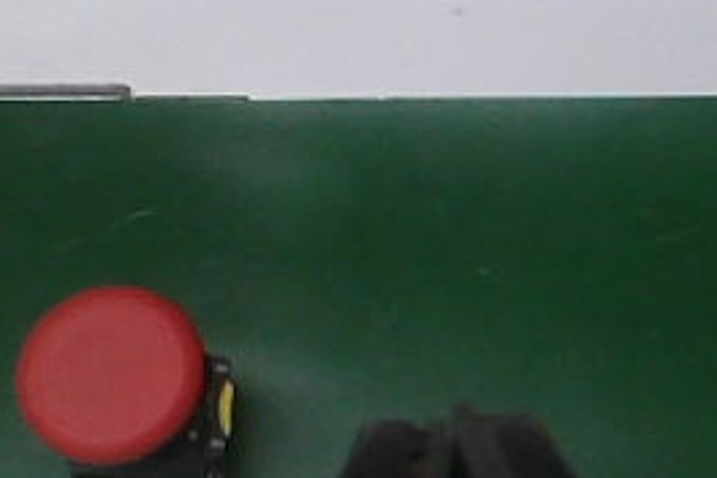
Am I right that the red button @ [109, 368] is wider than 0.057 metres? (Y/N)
N
